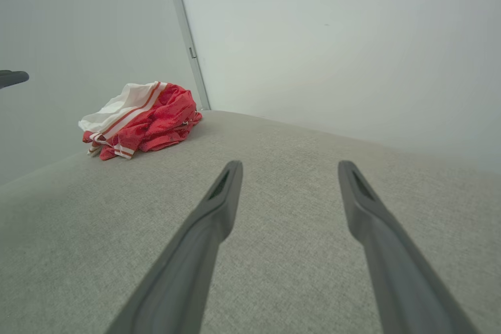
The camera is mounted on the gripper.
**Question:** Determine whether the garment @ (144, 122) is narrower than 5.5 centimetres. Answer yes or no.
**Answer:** no

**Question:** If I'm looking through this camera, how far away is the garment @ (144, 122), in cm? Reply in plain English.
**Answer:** The distance between the lens and the garment @ (144, 122) is 38.6 centimetres.

